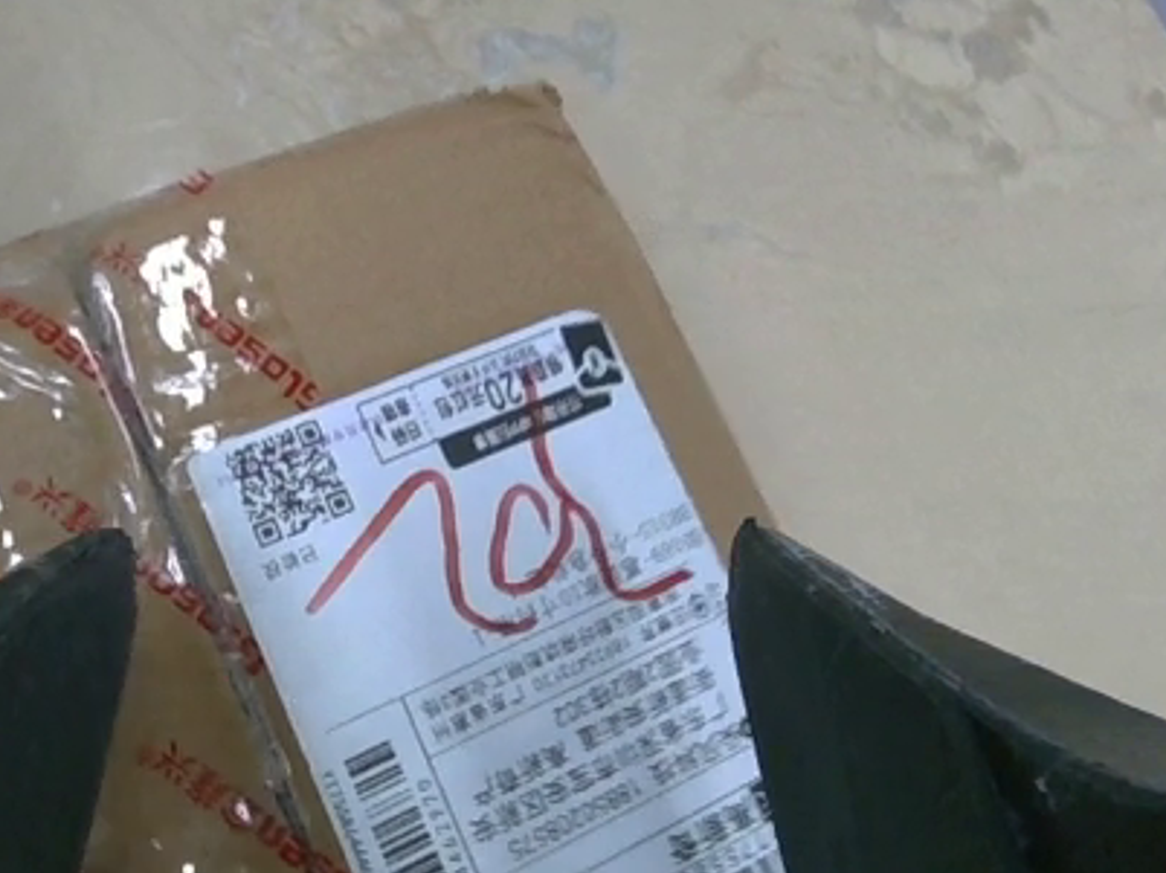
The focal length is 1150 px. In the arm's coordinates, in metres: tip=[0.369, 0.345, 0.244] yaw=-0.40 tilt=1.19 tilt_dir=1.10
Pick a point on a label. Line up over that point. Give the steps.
Label: at (477, 564)
Going straight down, the gripper lands at: (390, 593)
Gap right in the image ≈ 0.015 m
Gap up in the image ≈ 0.006 m
Image right, in the arm's axes = (cos(yaw), sin(yaw)) = (cos(-0.40), sin(-0.40)) = (0.921, -0.389)
Image up, in the arm's axes = (-sin(yaw), cos(yaw)) = (0.389, 0.921)
Move = gap right × image right + gap up × image up = 0.015 × (0.921, -0.389) + 0.006 × (0.389, 0.921) = (0.016, 0.000) m
New position = tip + move = (0.369, 0.345) + (0.016, 0.000) = (0.385, 0.345) m
Distance to move = √(0.016² + 0.000²) = 0.016 m
Lined up before the move (within 0.02 m)? 0.016 < 0.02, so yes
